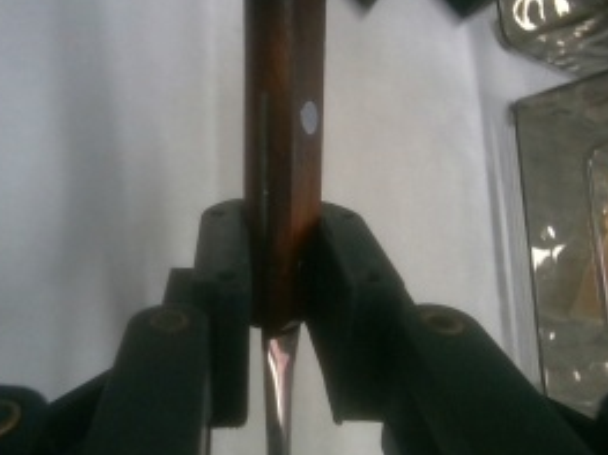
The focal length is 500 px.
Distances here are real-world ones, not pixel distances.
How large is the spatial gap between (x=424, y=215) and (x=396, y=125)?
37 mm

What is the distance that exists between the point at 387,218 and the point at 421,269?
0.026 m

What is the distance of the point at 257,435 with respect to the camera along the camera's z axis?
135mm

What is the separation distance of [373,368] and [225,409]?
0.023m

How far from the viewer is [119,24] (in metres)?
0.128

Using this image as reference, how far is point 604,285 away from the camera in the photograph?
22.7 cm

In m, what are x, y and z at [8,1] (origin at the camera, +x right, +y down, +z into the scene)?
(-0.071, -0.054, 0.110)

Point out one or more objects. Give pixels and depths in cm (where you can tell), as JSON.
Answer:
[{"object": "metal blade", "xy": [276, 391]}, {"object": "handle", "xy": [283, 105], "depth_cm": 7.8}]

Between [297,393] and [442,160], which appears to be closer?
[297,393]

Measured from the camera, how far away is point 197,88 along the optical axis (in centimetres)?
14.3

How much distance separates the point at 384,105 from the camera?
0.656 ft

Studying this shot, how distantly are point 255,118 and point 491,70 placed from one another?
0.212 m

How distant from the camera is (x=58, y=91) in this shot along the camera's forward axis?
0.116 meters

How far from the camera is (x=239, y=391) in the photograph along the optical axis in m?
0.076

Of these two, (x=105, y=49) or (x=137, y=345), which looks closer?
(x=137, y=345)

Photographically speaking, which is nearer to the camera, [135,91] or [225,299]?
[225,299]

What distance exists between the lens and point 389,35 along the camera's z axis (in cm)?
20.8

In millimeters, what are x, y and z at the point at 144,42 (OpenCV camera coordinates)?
(-44, -51, 133)
